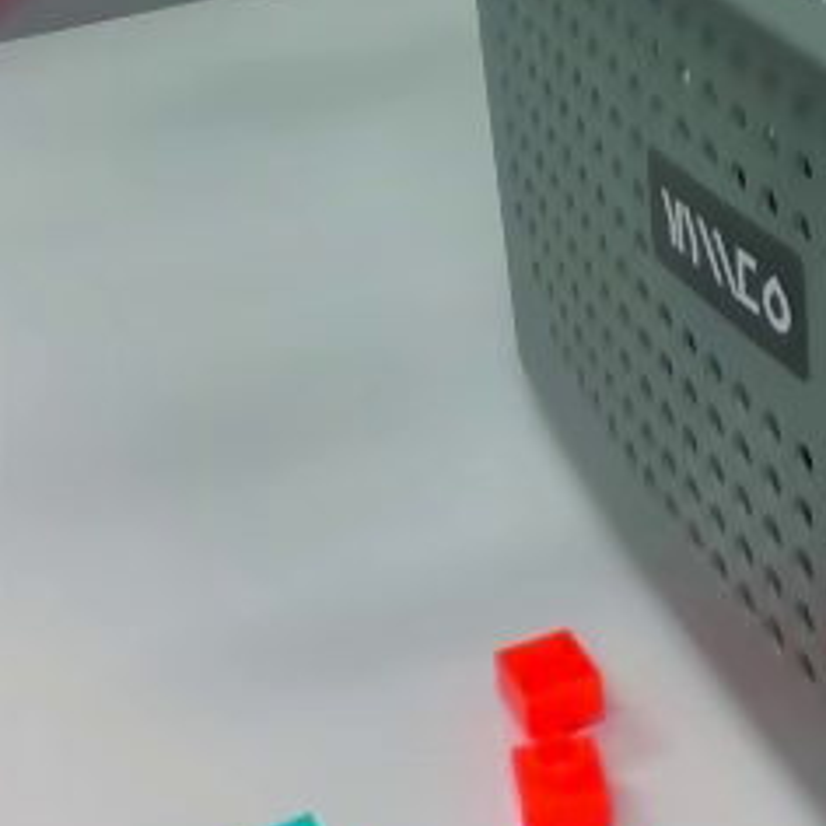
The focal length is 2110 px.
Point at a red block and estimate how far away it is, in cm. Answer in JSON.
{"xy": [558, 775], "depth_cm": 37.4}
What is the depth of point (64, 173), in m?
0.631
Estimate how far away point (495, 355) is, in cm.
52.1
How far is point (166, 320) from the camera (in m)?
0.549
